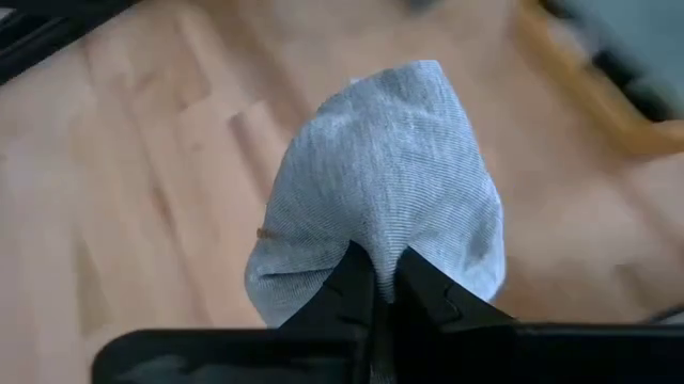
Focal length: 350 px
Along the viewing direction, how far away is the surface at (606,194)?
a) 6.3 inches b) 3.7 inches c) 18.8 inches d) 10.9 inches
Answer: d)
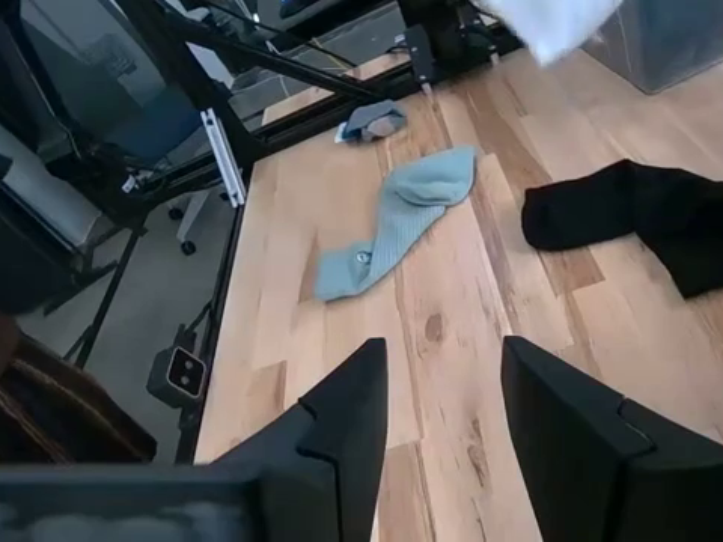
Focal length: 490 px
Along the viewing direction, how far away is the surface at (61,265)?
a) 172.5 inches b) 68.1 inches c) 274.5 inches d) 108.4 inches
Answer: d)
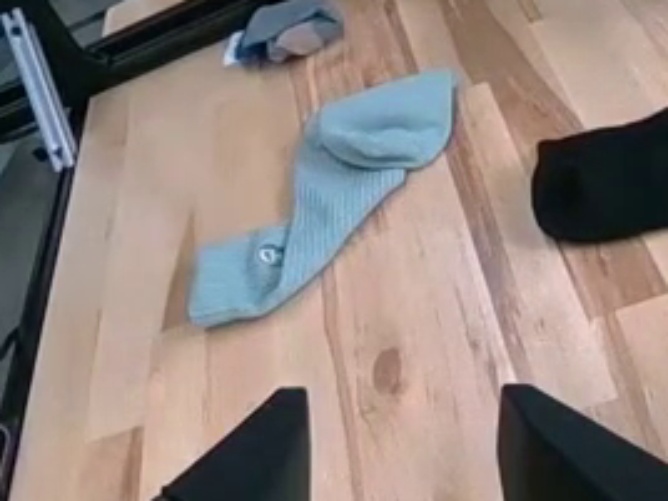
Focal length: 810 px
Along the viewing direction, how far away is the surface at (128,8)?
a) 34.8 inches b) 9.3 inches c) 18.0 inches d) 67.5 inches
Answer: a)
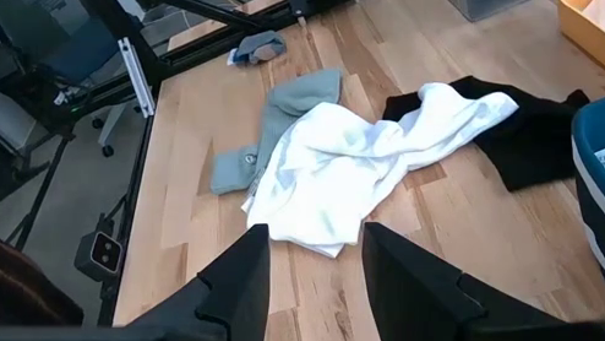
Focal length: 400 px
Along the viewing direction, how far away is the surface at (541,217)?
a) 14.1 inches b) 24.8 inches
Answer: a)
